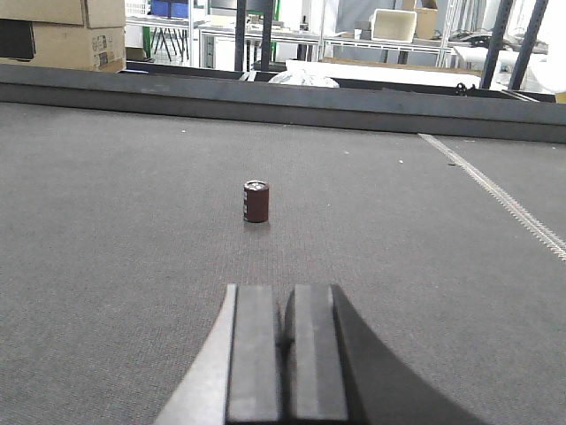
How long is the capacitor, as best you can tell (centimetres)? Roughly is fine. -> Around 5 centimeters, longest side.
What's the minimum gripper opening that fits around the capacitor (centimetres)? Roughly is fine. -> I'd say 3 centimeters.
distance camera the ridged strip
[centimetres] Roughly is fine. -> Approximately 65 centimeters.
